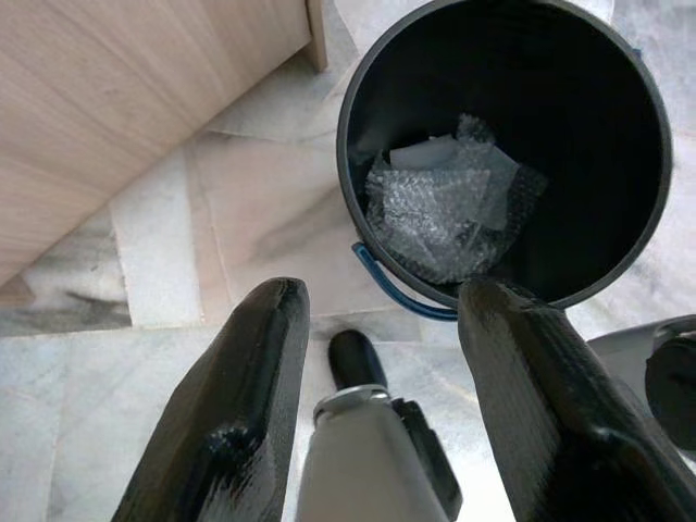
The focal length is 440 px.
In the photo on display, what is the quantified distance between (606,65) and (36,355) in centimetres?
79.2

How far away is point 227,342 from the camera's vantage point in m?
0.070

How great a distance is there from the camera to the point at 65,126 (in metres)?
0.396

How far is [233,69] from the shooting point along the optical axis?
0.502 metres

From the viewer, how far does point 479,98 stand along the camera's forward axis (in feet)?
1.694

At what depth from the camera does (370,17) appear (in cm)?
67.2

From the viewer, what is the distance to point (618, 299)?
2.078 ft

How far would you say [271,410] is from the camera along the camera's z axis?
62mm

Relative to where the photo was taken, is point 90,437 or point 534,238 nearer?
point 534,238

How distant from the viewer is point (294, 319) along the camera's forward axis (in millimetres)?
81

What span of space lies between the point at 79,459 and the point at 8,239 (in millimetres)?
343

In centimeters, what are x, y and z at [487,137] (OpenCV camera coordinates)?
(17.2, -15.8, 55.8)

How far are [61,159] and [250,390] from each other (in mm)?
474

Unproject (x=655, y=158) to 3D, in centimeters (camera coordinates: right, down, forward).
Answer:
(25.7, -8.8, 37.1)

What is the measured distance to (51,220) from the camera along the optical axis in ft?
1.672

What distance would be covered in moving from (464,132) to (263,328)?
0.548 metres

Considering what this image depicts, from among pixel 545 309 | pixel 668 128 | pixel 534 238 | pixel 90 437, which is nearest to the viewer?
pixel 545 309

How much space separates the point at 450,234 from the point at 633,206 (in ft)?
0.689

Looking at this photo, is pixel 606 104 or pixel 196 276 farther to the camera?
pixel 196 276

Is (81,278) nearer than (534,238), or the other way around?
(534,238)

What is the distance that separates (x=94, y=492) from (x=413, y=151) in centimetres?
66.1

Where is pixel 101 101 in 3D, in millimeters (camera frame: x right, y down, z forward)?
(-230, -148, 401)

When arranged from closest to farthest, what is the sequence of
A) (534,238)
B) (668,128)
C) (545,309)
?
(545,309) → (668,128) → (534,238)
